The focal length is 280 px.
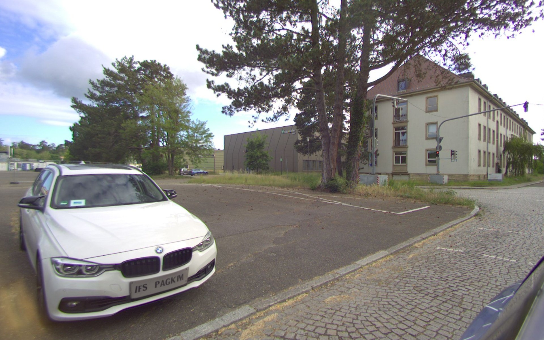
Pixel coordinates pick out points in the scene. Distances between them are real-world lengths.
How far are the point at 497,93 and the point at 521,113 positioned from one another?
24.8m

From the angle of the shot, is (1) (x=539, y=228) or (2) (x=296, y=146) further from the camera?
(2) (x=296, y=146)

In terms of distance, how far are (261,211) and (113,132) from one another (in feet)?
131

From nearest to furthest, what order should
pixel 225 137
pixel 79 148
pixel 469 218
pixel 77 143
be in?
pixel 469 218, pixel 77 143, pixel 79 148, pixel 225 137

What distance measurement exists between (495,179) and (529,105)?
1191cm

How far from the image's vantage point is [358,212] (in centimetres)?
925

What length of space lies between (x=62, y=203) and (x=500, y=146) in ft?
194

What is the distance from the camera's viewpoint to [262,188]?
16.8m

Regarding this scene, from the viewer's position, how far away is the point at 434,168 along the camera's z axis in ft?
123

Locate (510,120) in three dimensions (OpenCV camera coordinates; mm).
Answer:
(44782, -8268, 51987)

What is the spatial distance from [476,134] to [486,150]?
6.42 meters

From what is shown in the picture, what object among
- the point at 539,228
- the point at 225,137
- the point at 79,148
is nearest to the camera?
the point at 539,228

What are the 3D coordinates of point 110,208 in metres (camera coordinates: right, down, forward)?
(-1.92, 0.49, 3.41)

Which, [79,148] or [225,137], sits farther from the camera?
[225,137]

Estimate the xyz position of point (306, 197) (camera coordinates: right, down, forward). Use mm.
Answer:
(1722, 1357, 12709)

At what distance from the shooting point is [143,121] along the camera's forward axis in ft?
143

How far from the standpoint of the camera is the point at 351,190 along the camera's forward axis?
15.2 metres

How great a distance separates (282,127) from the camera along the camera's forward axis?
2337 inches

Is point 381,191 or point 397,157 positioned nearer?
point 381,191

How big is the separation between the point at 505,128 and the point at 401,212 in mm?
54372

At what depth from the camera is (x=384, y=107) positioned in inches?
1678

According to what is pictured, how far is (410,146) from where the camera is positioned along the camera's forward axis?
39.7m

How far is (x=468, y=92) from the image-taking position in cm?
3462
